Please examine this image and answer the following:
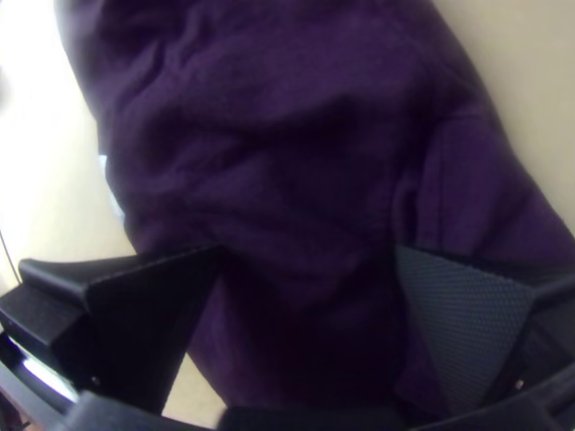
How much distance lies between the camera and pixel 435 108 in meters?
0.087

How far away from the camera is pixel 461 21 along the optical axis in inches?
3.62

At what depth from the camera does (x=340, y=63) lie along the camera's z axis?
9.0 centimetres

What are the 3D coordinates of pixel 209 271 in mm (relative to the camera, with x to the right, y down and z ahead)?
(-28, 21, 96)

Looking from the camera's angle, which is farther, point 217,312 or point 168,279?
point 217,312

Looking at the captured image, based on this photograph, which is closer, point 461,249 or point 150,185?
point 461,249

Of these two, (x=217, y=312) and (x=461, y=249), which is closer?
(x=461, y=249)

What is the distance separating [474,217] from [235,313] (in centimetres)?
9.9

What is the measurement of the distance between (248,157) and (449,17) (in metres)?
0.122

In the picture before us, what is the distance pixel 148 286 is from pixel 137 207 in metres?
0.060

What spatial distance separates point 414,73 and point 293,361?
125mm

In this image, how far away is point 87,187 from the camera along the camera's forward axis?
0.522 ft

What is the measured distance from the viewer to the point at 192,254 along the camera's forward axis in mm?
84

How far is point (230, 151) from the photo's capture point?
0.100m

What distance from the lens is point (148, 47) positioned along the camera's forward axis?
105 mm

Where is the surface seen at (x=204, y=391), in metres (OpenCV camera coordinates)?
(-0.070, 0.145, 0.183)

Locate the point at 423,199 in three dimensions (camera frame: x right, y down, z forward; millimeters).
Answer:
(50, -5, 92)

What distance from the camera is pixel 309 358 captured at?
0.343 feet

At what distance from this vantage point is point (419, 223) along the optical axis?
0.309 ft

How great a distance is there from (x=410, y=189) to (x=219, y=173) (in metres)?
0.072

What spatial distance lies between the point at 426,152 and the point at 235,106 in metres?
0.075
